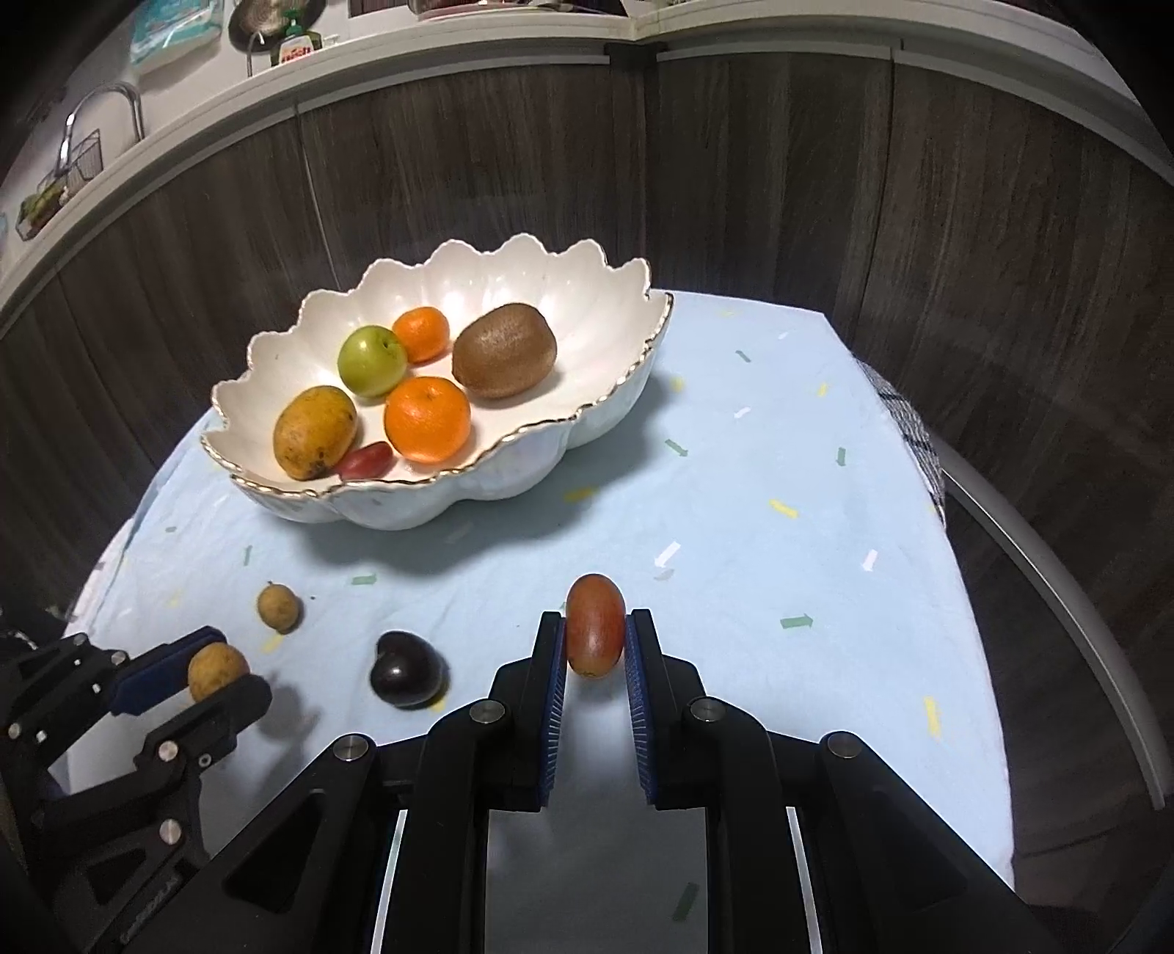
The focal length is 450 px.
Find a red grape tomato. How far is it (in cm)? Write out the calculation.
Position in the image: (595, 633)
Endpoints: (591, 678), (598, 574)
Apparent span = sqrt((598 - 591)**2 + (678 - 574)**2) = 104 px
Real span ~ 2.9 cm
Distance from the camera = focal length * real span / apparent span = 450 * 2.9 / 104 = 12.5 cm
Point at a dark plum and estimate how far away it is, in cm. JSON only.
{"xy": [406, 668], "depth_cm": 14.1}
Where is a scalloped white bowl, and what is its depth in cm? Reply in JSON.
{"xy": [610, 294], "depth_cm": 27.5}
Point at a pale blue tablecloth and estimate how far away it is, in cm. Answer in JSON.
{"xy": [771, 456], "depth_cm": 22.8}
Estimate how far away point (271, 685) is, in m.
0.15
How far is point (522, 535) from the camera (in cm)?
20.4
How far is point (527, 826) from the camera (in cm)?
12.0
